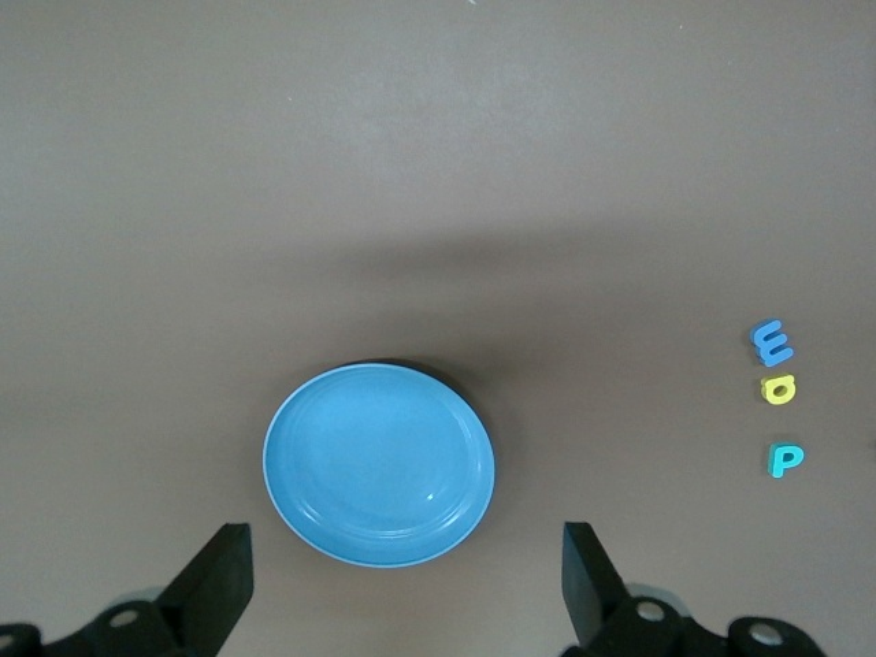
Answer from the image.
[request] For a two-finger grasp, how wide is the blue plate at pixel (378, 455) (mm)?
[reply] 196
